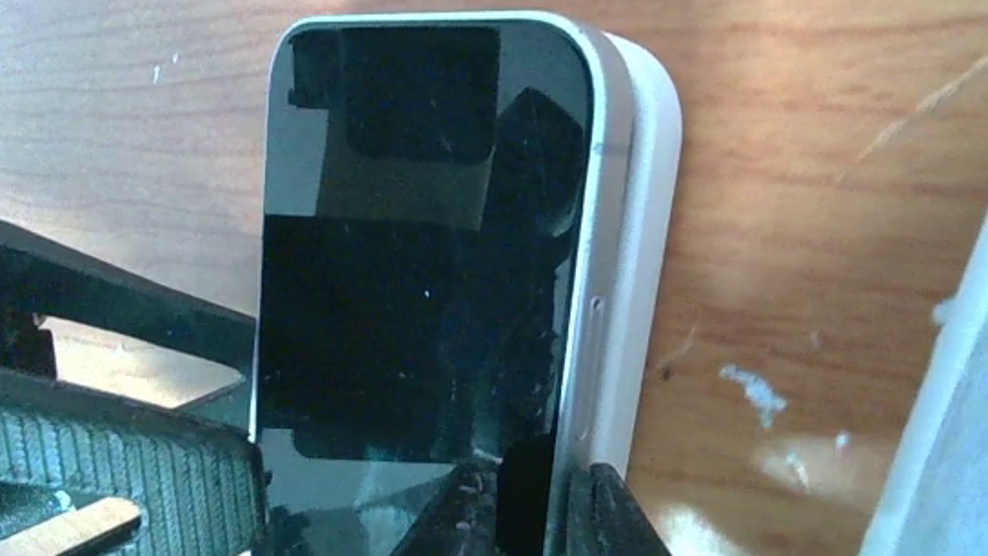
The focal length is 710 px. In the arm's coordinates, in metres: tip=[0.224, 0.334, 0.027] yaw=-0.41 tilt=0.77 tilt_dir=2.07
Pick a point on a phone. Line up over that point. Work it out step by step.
Phone: at (449, 149)
Going straight down, the gripper lands at: (535, 493)
Error right in the picture ~ -0.010 m
Error up in the picture ~ 0.046 m
Picture right, in the arm's axes = (cos(yaw), sin(yaw)) = (cos(-0.41), sin(-0.41)) = (0.917, -0.399)
Picture up, in the arm's axes = (-sin(yaw), cos(yaw)) = (0.399, 0.917)
Move = error right * picture right + error up * picture up = -0.010 * (0.917, -0.399) + 0.046 * (0.399, 0.917) = (0.009, 0.046) m
Target = tip + move = (0.224, 0.334) + (0.009, 0.046) = (0.233, 0.380) m
Distance to move = sqrt(0.009**2 + 0.046**2) = 0.047 m
Lined up already (within 0.02 m)? 0.047 >= 0.02, so no
